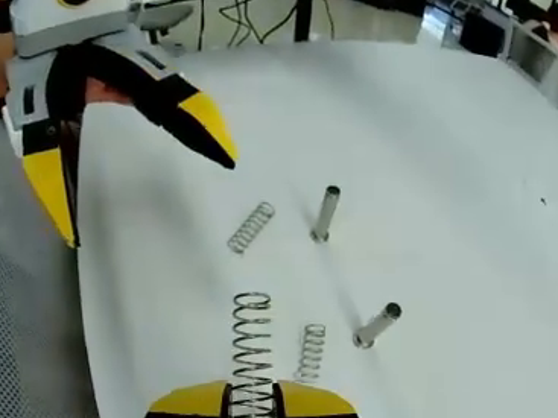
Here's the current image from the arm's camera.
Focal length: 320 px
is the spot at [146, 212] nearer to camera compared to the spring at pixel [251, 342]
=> no
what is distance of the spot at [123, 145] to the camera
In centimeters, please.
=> 34.6 centimeters
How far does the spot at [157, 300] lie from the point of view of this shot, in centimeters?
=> 22.9 centimeters
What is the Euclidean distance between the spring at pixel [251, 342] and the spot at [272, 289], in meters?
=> 0.047 meters
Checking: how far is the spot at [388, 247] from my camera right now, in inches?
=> 11.2 inches
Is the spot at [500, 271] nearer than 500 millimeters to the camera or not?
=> yes
